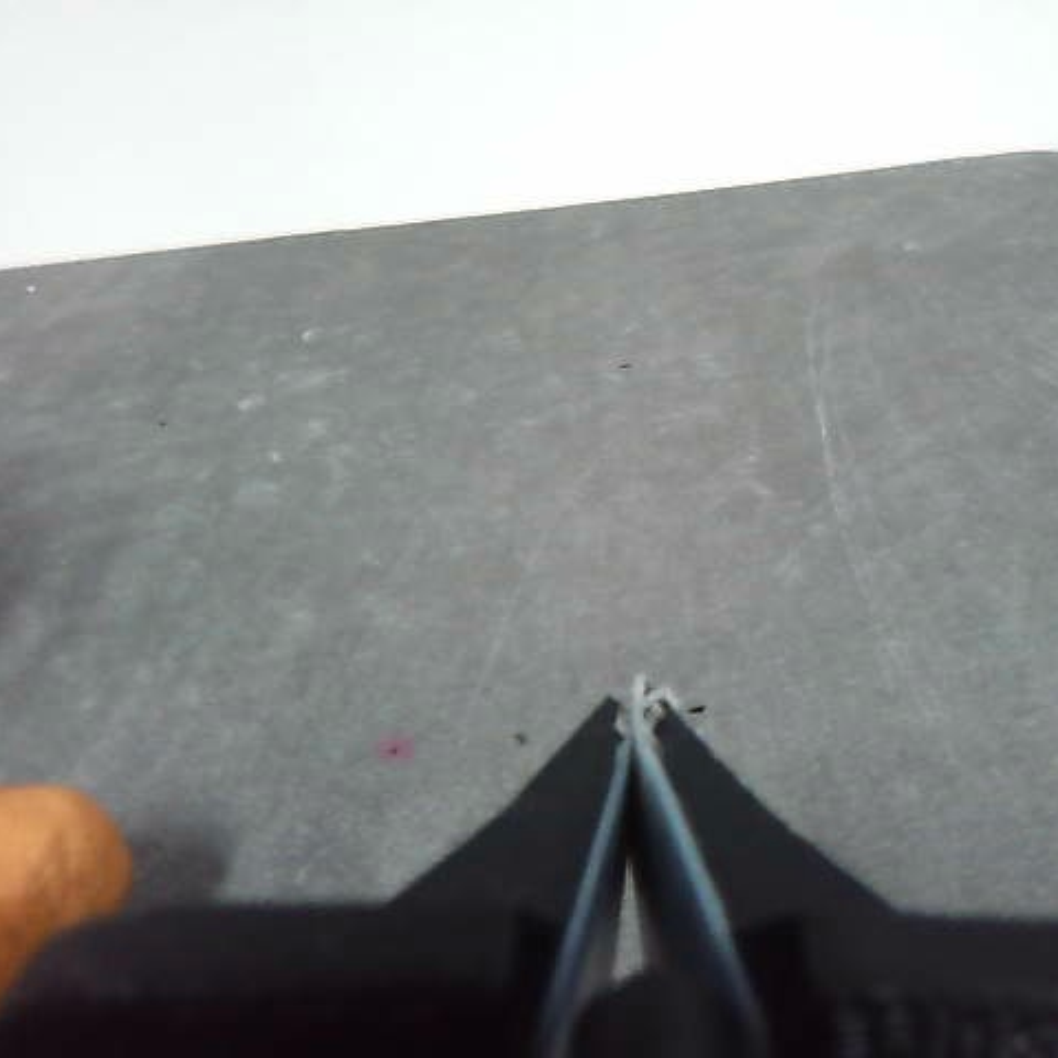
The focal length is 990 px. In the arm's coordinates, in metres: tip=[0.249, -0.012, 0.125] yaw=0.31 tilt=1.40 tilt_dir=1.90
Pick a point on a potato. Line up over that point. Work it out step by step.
Potato: pixel (9, 893)
Spot straight below the gripper: below the picture
Offset right in the picture ≈ -0.136 m
Offset up in the picture ≈ 0.036 m
Picture right, in the arm's axes = (cos(yaw), sin(yaw)) = (cos(0.31), sin(0.31)) = (0.952, 0.305)
Picture up, in the arm's axes = (-sin(yaw), cos(yaw)) = (-0.305, 0.952)
Move = offset right × picture right + offset up × picture up = -0.136 × (0.952, 0.305) + 0.036 × (-0.305, 0.952) = (-0.140, -0.007) m
New position = tip + move = (0.249, -0.012) + (-0.140, -0.007) = (0.109, -0.019) m
Distance to move = √((-0.140)² + (-0.007)²) = 0.140 m
Lined up before the move (within 0.02 m)? 0.140 ≥ 0.02, so no
